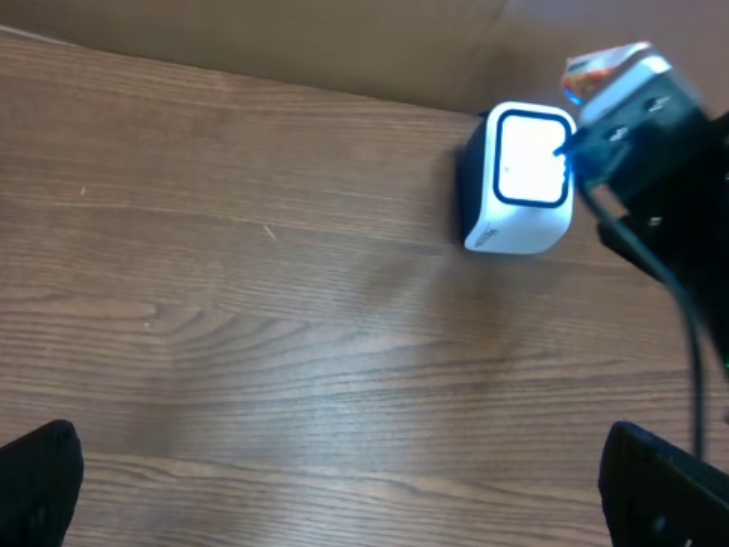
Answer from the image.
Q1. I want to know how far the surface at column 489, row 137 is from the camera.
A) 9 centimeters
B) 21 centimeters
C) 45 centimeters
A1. C

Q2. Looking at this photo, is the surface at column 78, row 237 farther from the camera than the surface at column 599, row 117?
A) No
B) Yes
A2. B

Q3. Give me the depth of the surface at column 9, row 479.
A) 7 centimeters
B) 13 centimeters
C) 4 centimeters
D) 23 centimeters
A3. A

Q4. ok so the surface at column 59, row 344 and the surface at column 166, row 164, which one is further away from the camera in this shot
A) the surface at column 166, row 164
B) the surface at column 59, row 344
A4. A

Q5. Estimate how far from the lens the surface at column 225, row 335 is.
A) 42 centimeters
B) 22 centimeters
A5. A

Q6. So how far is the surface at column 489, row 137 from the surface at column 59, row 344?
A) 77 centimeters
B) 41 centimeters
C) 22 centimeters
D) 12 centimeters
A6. B

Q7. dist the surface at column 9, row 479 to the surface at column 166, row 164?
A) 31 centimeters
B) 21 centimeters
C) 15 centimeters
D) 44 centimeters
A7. D

